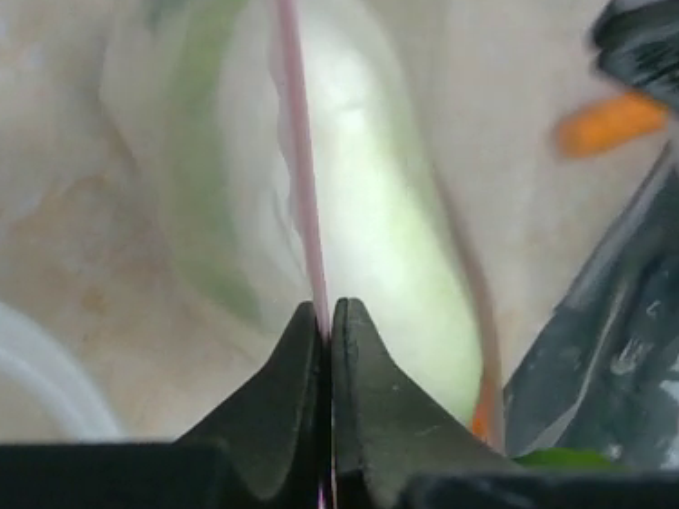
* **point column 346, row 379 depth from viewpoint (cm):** 10
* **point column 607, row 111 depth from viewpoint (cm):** 52
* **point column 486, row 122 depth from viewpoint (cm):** 50
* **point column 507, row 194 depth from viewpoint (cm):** 50
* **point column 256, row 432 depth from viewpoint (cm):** 9
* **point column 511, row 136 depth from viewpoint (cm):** 50
